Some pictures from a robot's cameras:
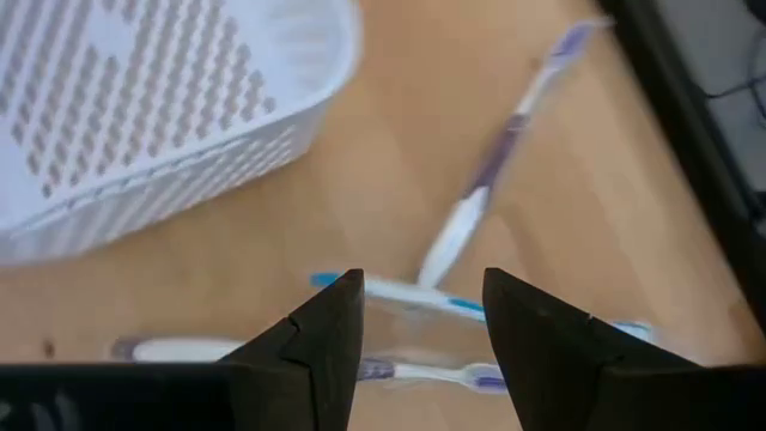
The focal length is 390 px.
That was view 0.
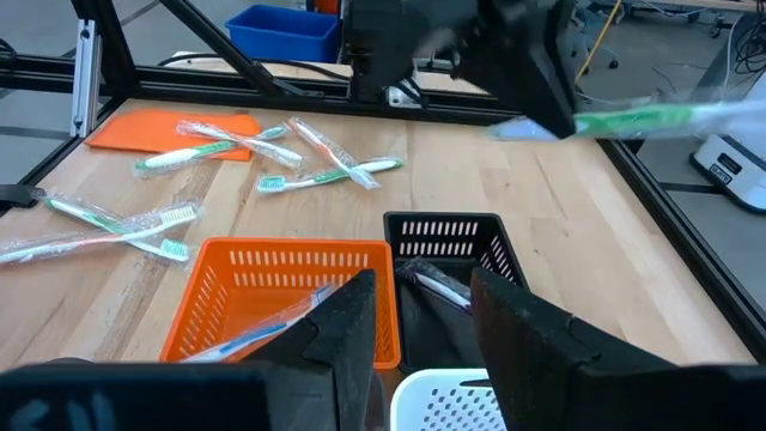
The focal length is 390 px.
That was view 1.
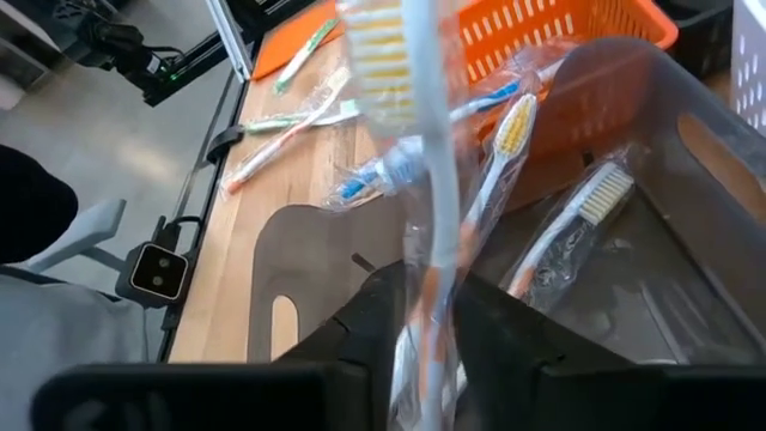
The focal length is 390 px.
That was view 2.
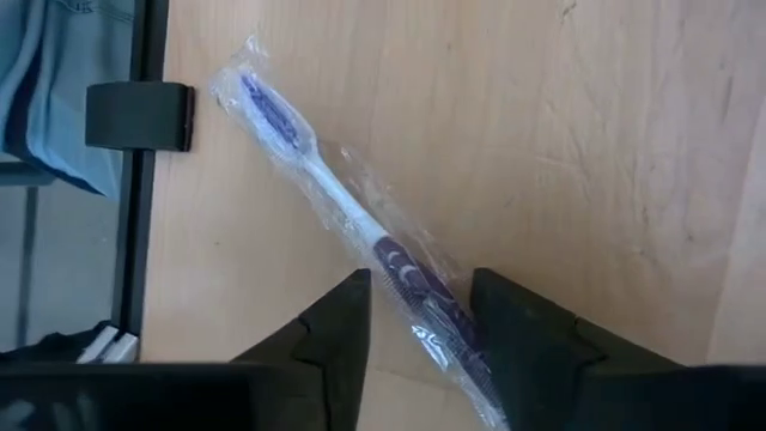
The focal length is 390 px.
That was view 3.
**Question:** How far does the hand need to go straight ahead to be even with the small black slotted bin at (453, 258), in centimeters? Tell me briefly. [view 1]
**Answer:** Something like 25.7 cm.

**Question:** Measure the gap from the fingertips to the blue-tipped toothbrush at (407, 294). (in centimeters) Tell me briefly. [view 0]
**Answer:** About 7.7 cm.

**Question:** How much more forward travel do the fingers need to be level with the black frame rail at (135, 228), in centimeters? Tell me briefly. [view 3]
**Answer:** 2.7 cm.

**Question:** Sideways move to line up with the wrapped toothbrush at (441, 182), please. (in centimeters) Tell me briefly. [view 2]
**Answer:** Looks like 0.3 cm to the right.

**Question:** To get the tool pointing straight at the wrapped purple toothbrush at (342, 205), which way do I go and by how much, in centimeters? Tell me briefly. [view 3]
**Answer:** About 2.2 cm to the left and 2.3 cm up.

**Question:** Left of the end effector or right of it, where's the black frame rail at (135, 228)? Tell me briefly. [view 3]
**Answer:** Left, I think.

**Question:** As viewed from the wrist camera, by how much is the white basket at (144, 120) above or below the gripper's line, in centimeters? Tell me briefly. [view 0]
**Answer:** Nudge it 3.7 cm up.

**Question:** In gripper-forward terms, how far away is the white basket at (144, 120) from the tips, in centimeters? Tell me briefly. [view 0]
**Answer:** About 7.6 cm along the axis.

